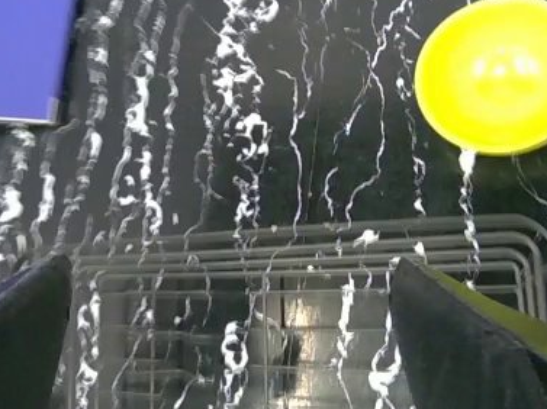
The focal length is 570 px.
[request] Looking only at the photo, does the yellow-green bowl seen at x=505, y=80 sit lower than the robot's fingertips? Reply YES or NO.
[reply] NO.
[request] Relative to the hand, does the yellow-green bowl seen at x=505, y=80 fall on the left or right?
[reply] Pretty sure it's right.
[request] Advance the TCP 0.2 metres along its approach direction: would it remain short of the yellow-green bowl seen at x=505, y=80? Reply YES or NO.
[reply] YES
